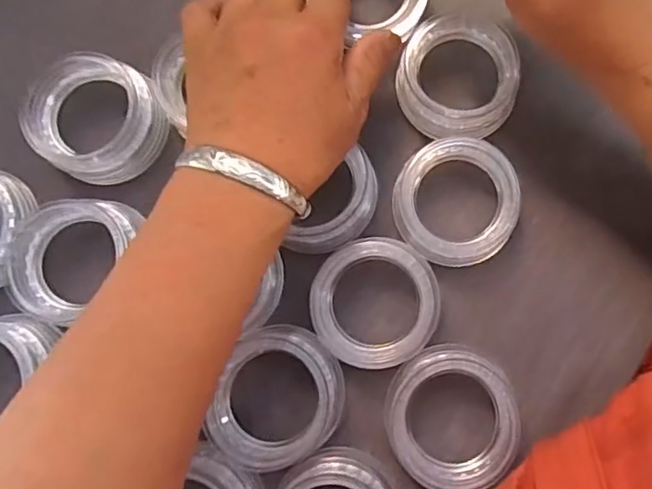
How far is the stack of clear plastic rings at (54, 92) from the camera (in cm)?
31.1
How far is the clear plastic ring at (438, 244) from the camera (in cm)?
31.1
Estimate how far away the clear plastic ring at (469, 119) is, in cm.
32.7
